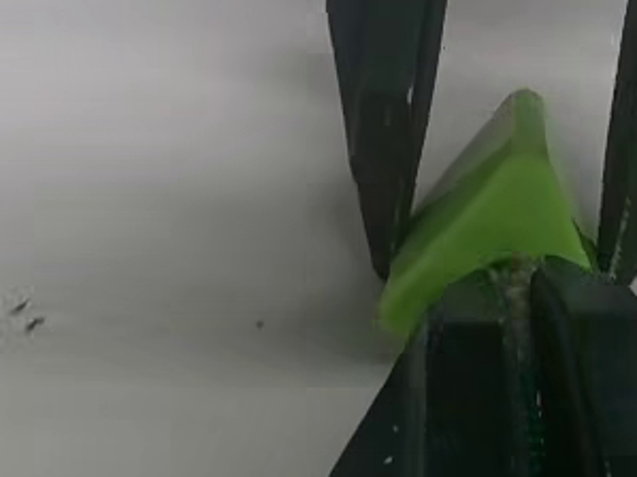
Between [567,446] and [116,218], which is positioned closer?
[567,446]

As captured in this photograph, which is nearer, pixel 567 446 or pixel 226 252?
pixel 567 446

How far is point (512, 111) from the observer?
0.117 metres

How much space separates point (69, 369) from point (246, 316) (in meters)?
0.024

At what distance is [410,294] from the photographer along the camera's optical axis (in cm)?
11.1

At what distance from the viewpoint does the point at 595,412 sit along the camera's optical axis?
0.065 meters

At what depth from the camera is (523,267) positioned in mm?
96

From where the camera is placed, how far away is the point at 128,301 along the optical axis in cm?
12.8

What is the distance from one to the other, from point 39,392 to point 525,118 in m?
0.074

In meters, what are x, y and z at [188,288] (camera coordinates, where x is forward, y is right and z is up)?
(0.130, -0.019, -0.007)

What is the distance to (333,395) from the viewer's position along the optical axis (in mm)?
114

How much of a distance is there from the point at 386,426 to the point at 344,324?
5.2 cm

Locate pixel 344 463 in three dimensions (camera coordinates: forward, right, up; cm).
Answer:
(7.1, 0.2, -1.9)

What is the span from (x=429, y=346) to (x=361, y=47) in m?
0.056

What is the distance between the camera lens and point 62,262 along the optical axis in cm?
13.5

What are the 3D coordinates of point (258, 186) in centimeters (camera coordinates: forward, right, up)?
(14.8, -1.0, 0.9)

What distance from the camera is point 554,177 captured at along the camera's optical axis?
0.102m

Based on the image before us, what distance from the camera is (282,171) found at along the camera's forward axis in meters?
0.151
